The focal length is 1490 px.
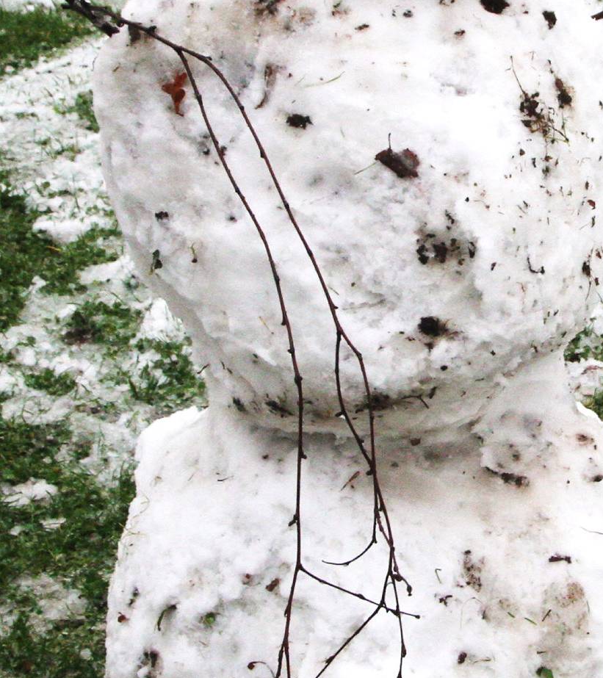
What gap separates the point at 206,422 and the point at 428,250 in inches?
29.4

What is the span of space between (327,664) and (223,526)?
0.35 meters

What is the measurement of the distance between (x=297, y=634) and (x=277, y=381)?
1.44 ft

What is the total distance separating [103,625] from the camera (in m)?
3.65

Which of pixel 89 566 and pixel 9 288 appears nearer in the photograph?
pixel 89 566

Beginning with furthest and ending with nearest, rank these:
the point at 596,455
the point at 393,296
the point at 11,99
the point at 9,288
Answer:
the point at 11,99 > the point at 9,288 > the point at 596,455 > the point at 393,296

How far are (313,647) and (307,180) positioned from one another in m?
0.79

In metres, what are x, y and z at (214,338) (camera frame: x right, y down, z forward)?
(-0.14, 0.00, 2.49)

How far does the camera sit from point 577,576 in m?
2.61

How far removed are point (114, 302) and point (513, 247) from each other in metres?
2.71

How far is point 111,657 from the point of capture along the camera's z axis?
2.87 metres

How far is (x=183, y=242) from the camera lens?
8.03ft

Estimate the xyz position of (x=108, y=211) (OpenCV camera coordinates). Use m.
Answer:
(-0.68, -0.45, 5.32)

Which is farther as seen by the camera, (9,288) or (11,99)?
(11,99)

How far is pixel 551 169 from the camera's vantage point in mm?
2389

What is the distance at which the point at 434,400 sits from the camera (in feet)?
8.02

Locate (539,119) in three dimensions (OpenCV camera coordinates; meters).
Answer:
(0.38, -0.36, 2.39)

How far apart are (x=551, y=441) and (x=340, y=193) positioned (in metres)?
0.75

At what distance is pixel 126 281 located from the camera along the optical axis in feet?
16.3

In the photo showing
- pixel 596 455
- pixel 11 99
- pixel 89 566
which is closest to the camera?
pixel 596 455

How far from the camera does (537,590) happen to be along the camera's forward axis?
8.47 feet

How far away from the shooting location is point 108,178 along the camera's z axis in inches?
102

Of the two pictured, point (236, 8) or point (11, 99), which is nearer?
point (236, 8)
